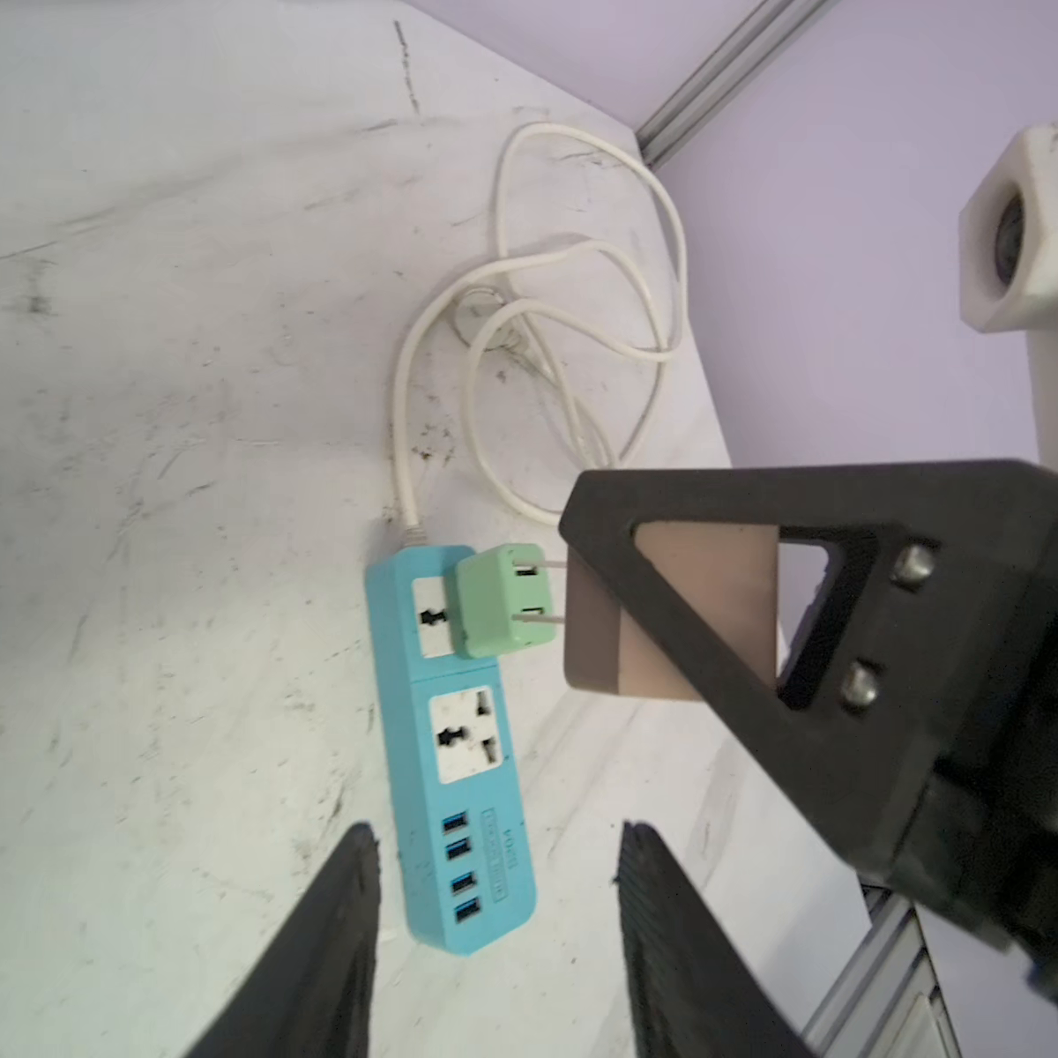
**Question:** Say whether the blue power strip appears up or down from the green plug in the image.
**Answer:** down

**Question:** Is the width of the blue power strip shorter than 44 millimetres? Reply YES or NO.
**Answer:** NO

